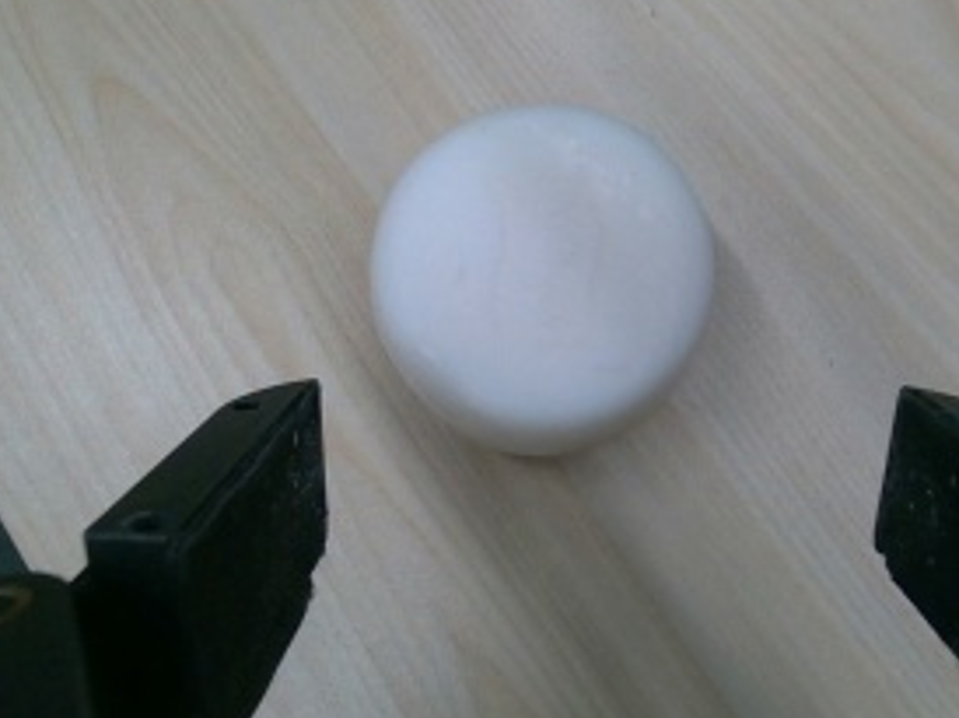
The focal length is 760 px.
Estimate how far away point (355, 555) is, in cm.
16.3
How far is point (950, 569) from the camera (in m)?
0.08
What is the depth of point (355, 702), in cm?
15.8
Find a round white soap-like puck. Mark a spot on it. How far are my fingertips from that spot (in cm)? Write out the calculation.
Where the fingertips would meet: at (587, 411), depth ~ 11.2 cm
Round white soap-like puck: at (547, 271), depth ~ 13.7 cm
Forward = object depth - fingertip depth = 13.7 - 11.2 = 2.5 cm
Right of the fingertips ~ -0.5 cm
Down from the fingertips ~ -2.4 cm
Straight-line distance = sqrt(forward**2 + right**2 + down**2) = sqrt(2.5**2 + (-0.5)**2 + (-2.4)**2) = 3.5 cm
